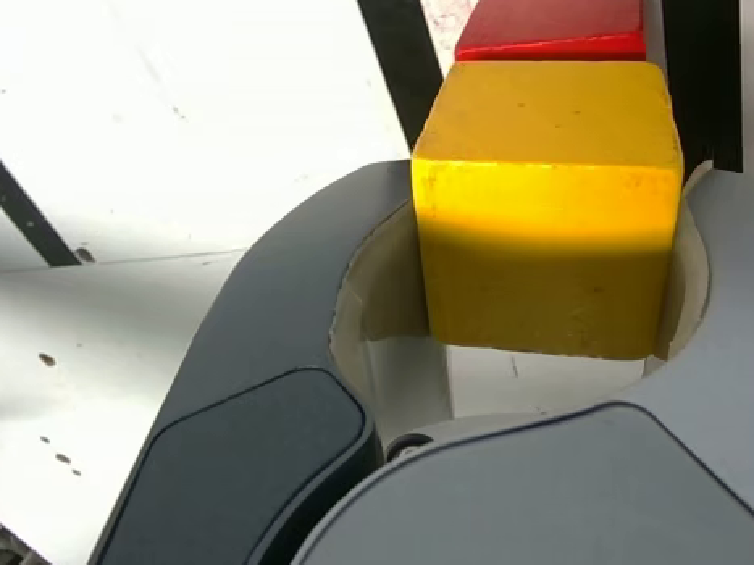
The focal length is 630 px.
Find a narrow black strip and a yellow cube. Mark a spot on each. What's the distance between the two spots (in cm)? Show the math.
Narrow black strip: pixel (57, 252), depth ≈ 27.7 cm
Yellow cube: pixel (548, 163), depth ≈ 9.1 cm
Difference in the image plane ≈ 18.5 cm
Depth difference = 27.7 − 9.1 = 18.6 cm
Straight-line distance = √(difference in the image plane² + depth difference²) = √(18.5² + 18.6²) = 26.2 cm
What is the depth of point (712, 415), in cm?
6.1
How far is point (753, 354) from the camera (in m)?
0.067
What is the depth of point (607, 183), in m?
0.090
